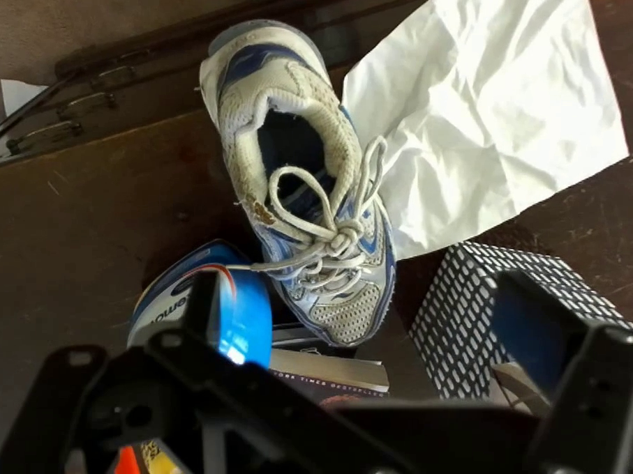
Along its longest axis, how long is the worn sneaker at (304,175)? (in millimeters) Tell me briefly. Around 254 mm long.
